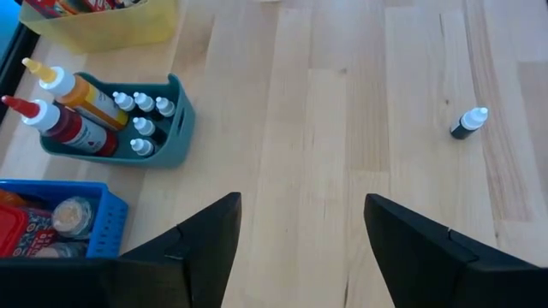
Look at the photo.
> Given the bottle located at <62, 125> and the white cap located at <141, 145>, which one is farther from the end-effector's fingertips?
bottle
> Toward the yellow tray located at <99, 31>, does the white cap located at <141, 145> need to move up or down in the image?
up
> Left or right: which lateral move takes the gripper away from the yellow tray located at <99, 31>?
right
